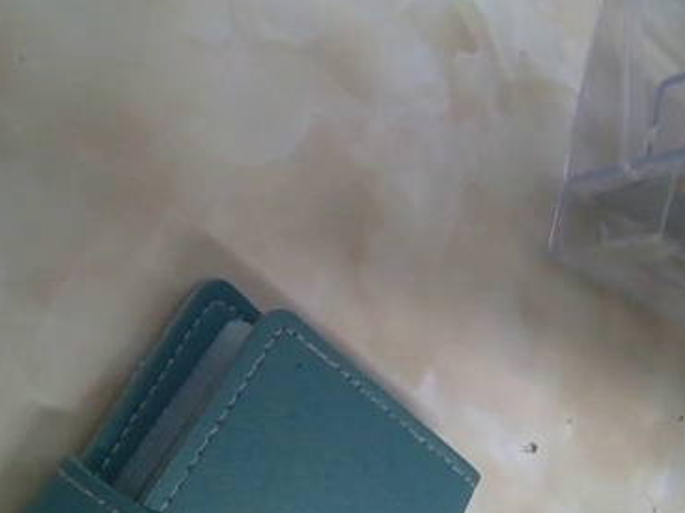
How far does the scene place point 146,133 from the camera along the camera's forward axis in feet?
0.437

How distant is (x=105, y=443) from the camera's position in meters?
0.121

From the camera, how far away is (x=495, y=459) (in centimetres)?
19.1

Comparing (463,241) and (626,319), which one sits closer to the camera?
(463,241)

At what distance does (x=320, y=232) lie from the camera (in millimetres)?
156

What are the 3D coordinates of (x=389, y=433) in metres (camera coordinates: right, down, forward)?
(0.009, 0.034, 0.142)

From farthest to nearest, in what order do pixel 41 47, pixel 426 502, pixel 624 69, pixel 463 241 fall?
pixel 624 69
pixel 463 241
pixel 426 502
pixel 41 47

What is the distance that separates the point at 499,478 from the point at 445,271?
0.192 feet

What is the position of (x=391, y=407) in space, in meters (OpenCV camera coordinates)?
(0.009, 0.029, 0.142)

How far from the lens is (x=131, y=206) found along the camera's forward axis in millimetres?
131

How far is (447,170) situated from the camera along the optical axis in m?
0.179

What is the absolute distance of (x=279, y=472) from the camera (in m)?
0.127

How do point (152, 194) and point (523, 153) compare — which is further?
point (523, 153)

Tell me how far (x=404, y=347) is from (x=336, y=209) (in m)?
0.037

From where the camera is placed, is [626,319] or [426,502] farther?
[626,319]

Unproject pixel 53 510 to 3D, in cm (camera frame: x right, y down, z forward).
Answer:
(-4.5, 4.0, 11.1)

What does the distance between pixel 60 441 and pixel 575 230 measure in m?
0.148

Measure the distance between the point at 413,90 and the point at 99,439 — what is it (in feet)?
0.339

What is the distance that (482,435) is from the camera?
188 millimetres

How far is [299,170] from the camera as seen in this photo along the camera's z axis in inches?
6.04

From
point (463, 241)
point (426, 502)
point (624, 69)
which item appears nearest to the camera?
point (426, 502)

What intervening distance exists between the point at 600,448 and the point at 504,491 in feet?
0.139

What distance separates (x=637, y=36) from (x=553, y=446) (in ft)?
0.408
